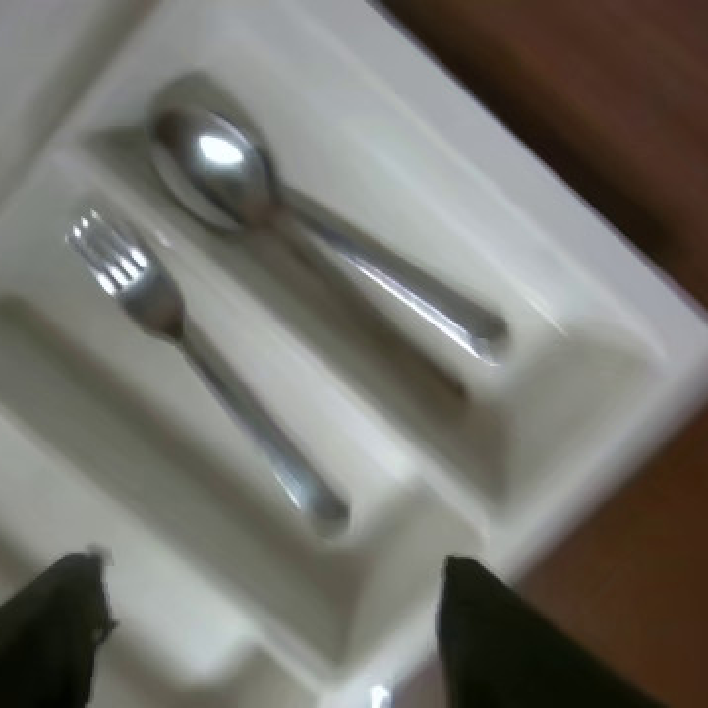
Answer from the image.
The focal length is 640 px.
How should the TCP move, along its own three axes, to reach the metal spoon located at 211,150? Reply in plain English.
2.4 cm to the left, 3.6 cm up and 21.4 cm forward to reach the metal spoon located at 211,150.
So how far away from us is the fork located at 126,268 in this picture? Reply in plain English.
Its depth is about 29.5 cm.
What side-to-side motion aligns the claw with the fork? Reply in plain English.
Close to 6.5 cm to the left.
